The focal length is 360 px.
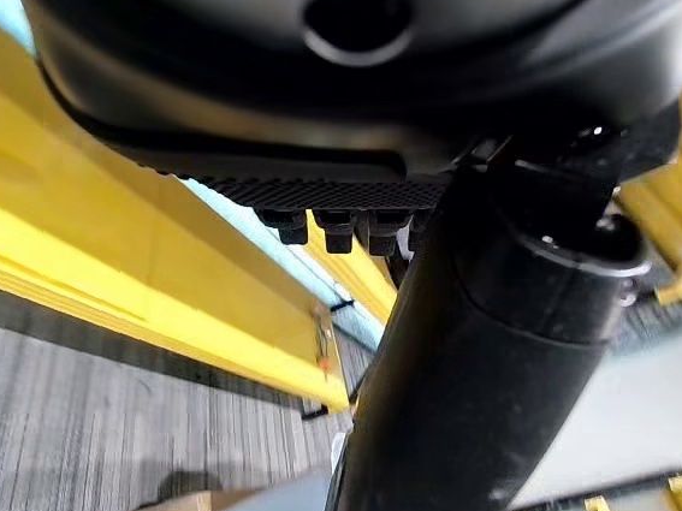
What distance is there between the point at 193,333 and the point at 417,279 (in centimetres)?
78.9

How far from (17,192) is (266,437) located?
856 millimetres

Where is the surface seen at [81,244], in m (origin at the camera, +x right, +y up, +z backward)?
(-0.432, 0.017, -0.642)

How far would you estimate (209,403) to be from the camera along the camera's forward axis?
970 millimetres

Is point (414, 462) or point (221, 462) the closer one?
point (414, 462)

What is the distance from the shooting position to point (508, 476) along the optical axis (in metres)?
0.074

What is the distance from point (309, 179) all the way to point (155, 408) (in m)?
0.934

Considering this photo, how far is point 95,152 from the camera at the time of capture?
30.09 inches

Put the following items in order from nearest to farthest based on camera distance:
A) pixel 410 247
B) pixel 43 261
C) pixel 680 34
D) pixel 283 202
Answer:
pixel 680 34 → pixel 283 202 → pixel 410 247 → pixel 43 261

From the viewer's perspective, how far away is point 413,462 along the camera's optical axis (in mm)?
78

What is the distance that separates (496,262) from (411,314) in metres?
0.021

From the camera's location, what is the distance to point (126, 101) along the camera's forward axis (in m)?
0.056

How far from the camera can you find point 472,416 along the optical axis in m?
0.071

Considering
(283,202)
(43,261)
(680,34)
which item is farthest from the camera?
(43,261)

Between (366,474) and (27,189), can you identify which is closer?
(366,474)

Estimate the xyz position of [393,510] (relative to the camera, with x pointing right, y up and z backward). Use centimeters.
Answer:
(1.3, -6.1, -8.3)

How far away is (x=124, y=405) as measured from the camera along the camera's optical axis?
781 mm

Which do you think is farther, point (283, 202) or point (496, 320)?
point (283, 202)

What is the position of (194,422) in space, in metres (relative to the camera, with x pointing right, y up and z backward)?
(-0.359, -0.412, -0.901)

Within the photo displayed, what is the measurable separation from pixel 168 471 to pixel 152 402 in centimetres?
15.4

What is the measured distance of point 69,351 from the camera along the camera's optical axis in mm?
742

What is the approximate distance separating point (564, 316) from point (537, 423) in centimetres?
2.4

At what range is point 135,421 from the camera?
0.785 m
